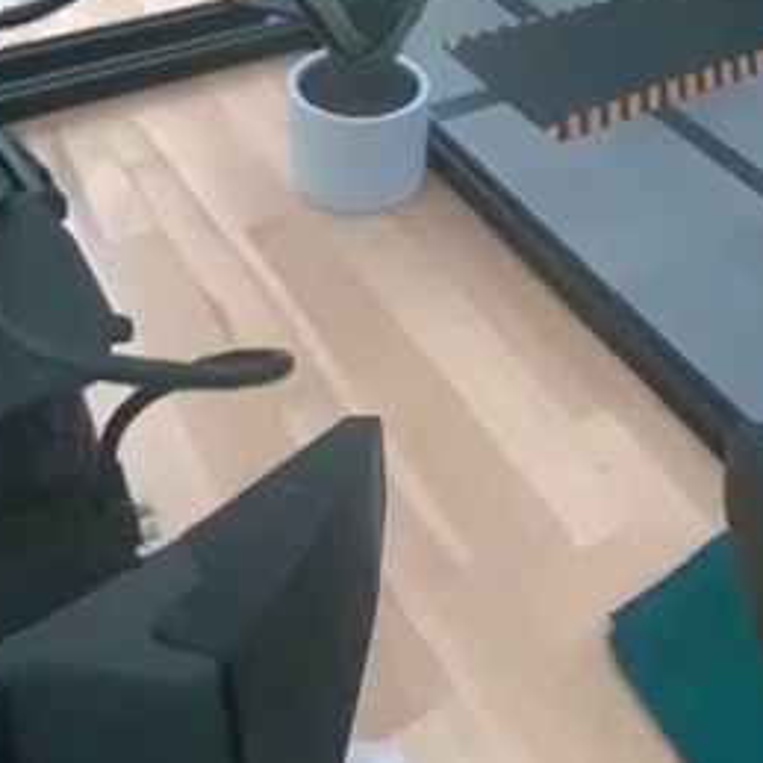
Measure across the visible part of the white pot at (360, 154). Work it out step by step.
Physical span ≈ 9.0 cm
Opposite edges: (290, 132), (425, 132)
Apparent span = 425 - 290 = 135 px
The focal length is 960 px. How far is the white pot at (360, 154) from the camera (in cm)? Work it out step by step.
Distance from the camera = focal length × physical span / apparent span = 960 × 9.0 / 135 = 64.0 cm
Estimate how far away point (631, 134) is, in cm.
235.5
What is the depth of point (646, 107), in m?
2.447
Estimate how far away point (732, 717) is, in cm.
41.2
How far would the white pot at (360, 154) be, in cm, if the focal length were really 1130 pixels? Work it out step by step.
Distance from the camera = focal length × physical span / apparent span = 1130 × 9.0 / 135 = 75.3 cm
